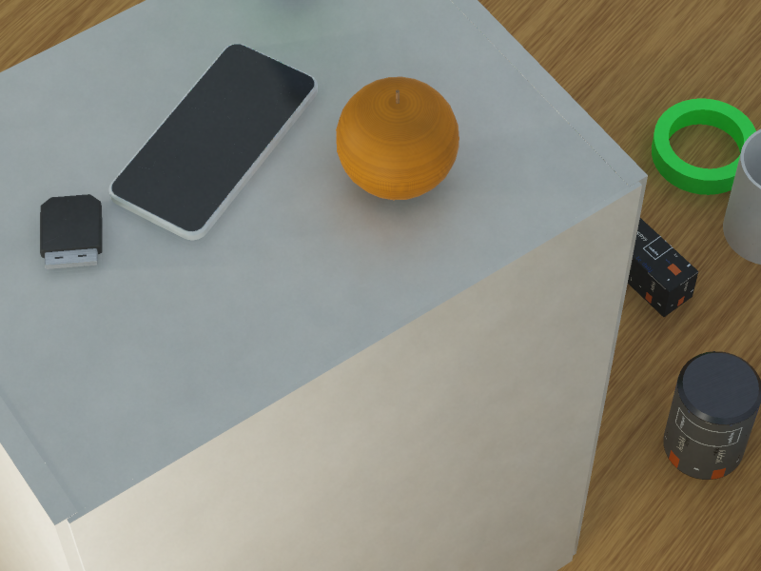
Question: Would you say the can located at (712, 415) lies more than 0.7 meters from where the camera is?
a. Yes
b. No
Answer: a

Question: Would you say the phone located at (213, 141) lies more than 0.8 meters from where the camera is?
a. No
b. Yes
Answer: b

Question: Would you say the point at (758, 153) lies more than 3 meters from where the camera is?
a. No
b. Yes
Answer: a

Question: Would you say the plug located at (70, 231) lies more than 3 meters from where the camera is?
a. Yes
b. No
Answer: b

